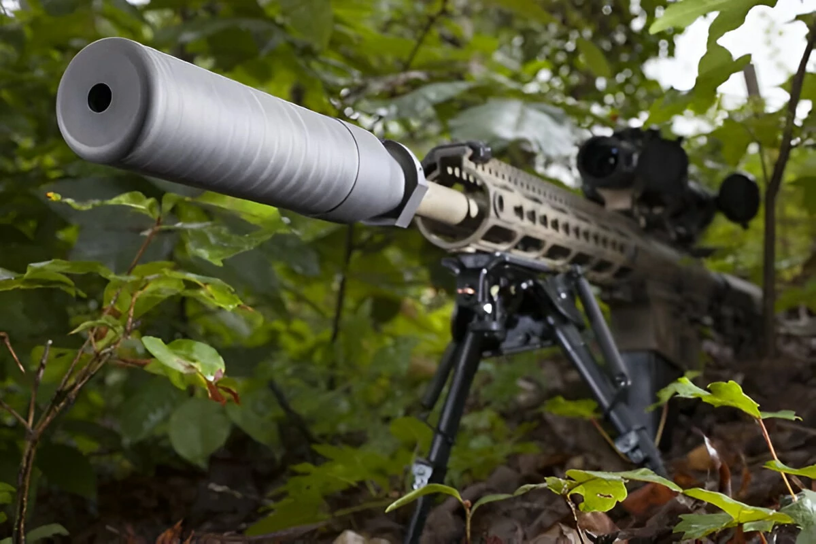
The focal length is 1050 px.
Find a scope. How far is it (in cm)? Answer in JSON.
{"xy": [659, 184], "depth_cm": 95.6}
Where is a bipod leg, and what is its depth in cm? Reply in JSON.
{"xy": [608, 400], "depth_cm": 78.8}
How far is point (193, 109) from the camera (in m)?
0.55
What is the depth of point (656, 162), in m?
0.95
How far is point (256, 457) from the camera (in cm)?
96.1
